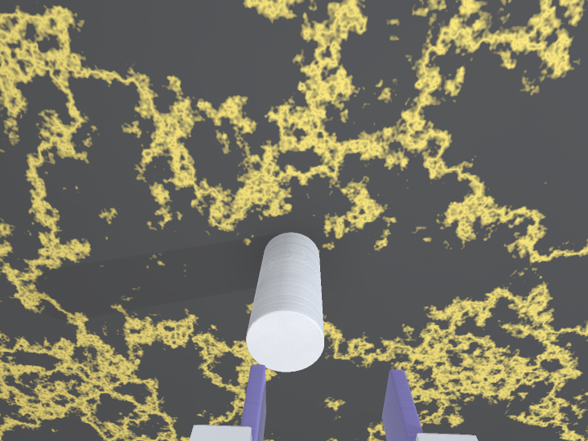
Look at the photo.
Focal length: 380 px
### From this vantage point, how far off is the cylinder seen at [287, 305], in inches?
6.9

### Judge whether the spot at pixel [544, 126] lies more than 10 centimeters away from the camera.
Yes.

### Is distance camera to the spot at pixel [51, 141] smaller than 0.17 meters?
No.

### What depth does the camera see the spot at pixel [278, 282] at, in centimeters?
19.3

